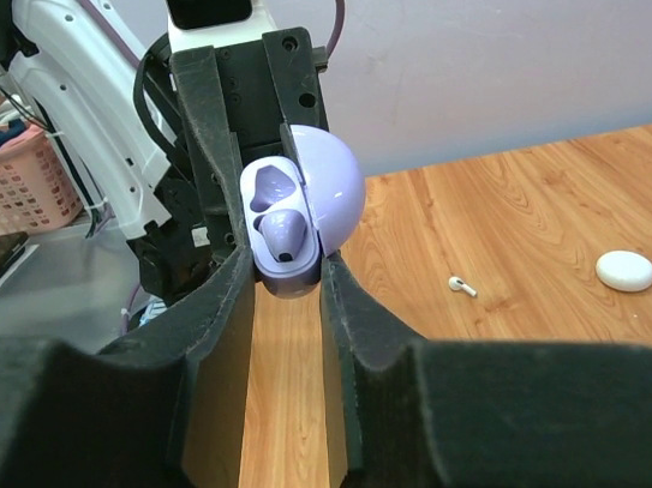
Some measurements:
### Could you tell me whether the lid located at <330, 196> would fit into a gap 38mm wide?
Yes.

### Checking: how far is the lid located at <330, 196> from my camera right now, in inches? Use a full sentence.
The range from the camera to the lid located at <330, 196> is 5.2in.

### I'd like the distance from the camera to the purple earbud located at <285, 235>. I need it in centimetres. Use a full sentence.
The camera is separated from the purple earbud located at <285, 235> by 13.5cm.

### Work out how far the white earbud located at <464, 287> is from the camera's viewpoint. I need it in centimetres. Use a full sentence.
The depth of the white earbud located at <464, 287> is 50.0cm.

